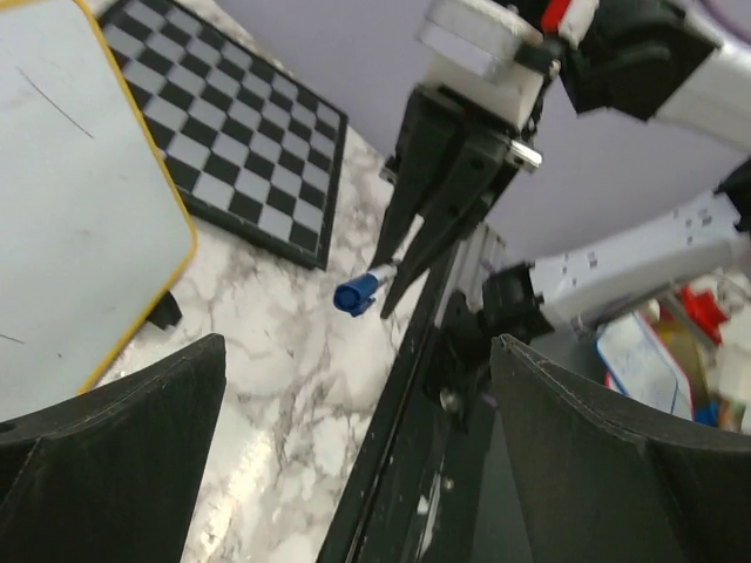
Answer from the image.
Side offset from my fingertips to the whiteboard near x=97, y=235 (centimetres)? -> 18.7 centimetres left
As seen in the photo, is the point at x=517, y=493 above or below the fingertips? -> Below
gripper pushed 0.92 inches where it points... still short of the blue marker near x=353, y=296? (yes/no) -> Yes
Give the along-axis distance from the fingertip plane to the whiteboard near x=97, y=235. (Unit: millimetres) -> 148 millimetres
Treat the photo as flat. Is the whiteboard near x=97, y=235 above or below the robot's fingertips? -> Above
